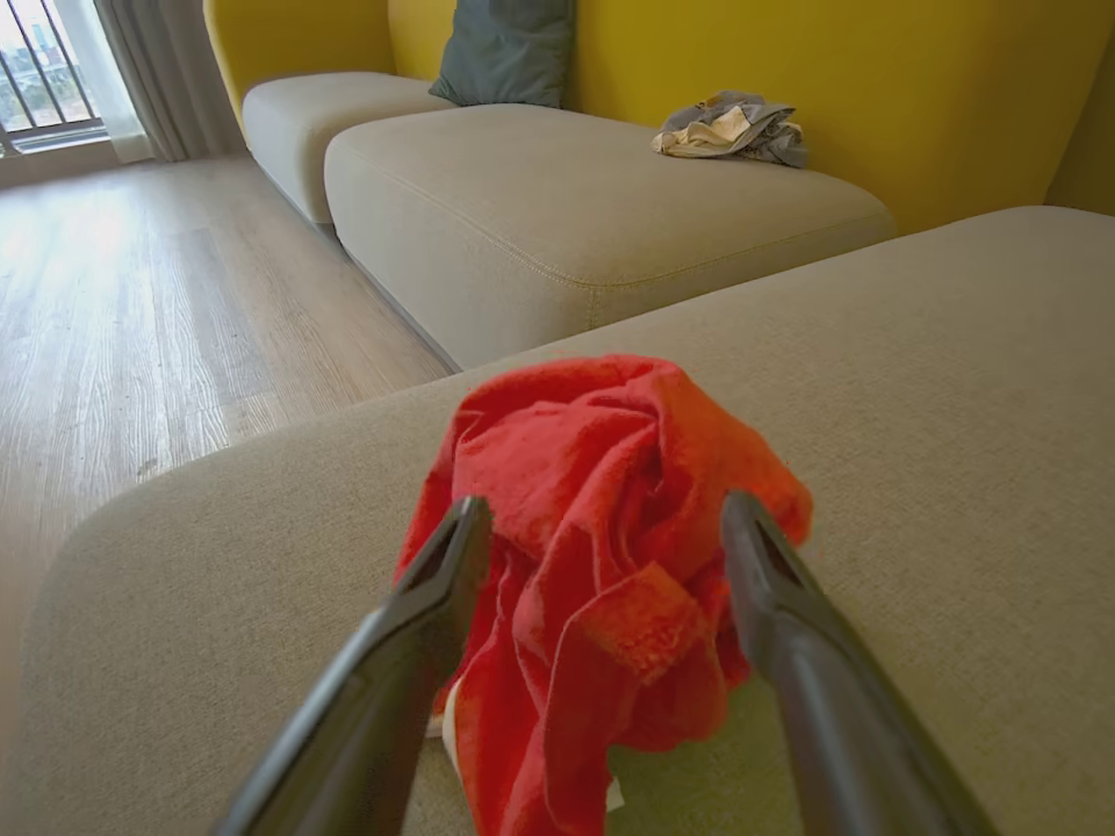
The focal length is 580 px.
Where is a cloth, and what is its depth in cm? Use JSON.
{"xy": [732, 125], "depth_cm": 75.0}
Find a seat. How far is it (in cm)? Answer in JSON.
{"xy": [303, 108], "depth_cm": 140.5}
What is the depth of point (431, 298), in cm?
87.3
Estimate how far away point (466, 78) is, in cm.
134.4
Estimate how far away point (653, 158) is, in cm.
77.2
